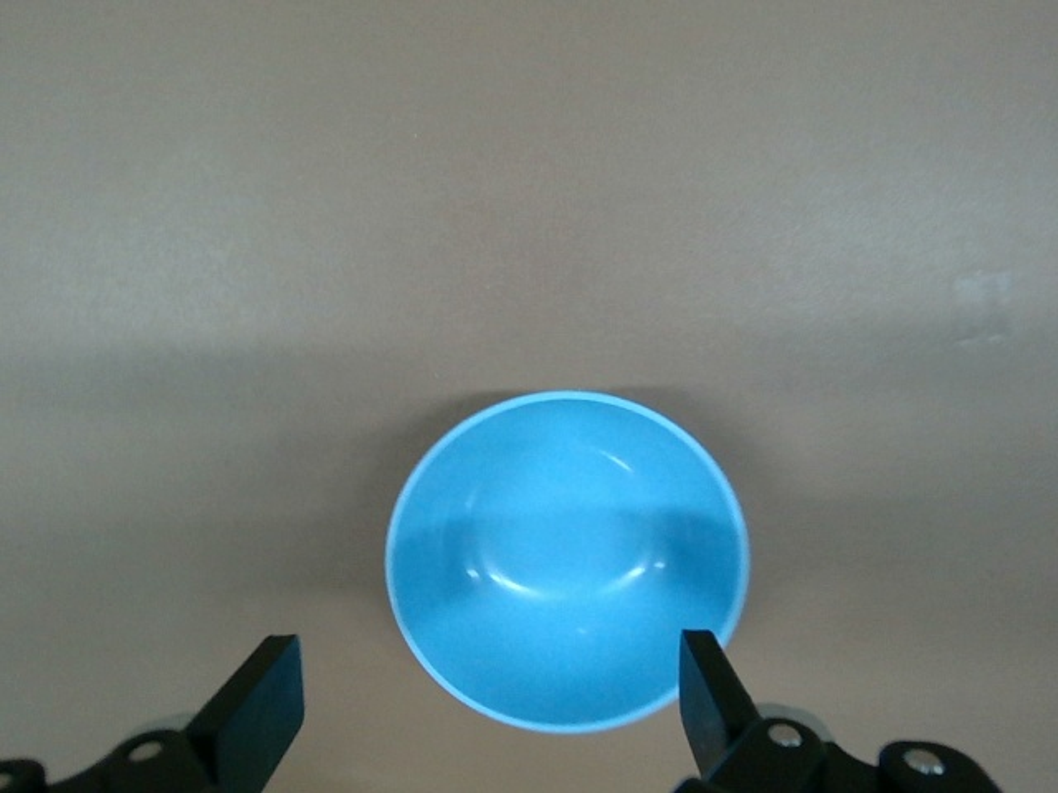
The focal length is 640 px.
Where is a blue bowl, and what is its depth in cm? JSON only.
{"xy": [567, 532], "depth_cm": 28.3}
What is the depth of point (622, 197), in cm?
27.0
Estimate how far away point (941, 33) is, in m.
0.261
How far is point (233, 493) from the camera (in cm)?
28.8
